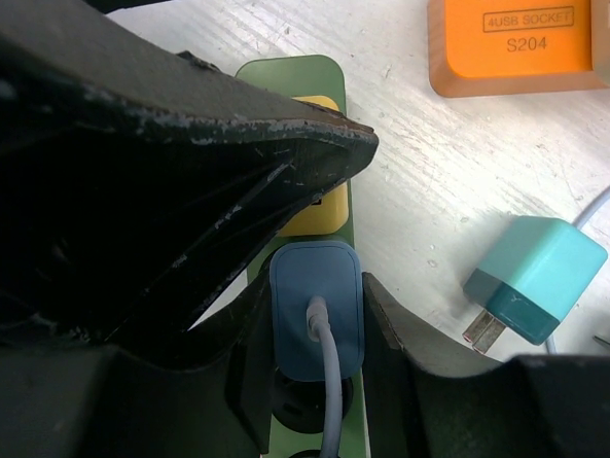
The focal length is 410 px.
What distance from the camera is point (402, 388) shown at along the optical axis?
2.78 inches

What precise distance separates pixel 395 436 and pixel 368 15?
6.86 inches

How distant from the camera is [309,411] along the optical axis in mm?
164

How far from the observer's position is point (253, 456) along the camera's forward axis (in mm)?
97

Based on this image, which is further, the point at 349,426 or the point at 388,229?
the point at 388,229

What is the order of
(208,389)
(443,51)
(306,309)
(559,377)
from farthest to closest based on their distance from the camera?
1. (443,51)
2. (306,309)
3. (208,389)
4. (559,377)

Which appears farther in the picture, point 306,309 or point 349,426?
point 349,426

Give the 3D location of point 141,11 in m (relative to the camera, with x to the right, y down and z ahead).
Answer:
(-0.078, -0.104, 0.196)

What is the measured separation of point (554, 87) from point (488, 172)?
4.4 cm

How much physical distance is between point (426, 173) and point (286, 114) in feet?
0.430

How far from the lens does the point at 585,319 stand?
183 millimetres

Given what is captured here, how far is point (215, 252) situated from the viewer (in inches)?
3.33

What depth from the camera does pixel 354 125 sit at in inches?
3.74

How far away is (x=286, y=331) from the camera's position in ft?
0.420

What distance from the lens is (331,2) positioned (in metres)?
0.185

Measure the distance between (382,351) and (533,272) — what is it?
0.283ft

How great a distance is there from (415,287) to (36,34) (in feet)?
0.591

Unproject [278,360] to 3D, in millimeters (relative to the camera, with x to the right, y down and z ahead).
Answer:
(-8, 42, 129)

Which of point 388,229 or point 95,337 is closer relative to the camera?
point 95,337

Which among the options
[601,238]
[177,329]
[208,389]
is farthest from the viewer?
[601,238]

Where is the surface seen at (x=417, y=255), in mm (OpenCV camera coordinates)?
(53, 13, 190)

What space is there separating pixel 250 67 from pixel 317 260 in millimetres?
86

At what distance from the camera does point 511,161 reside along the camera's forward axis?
0.595 feet
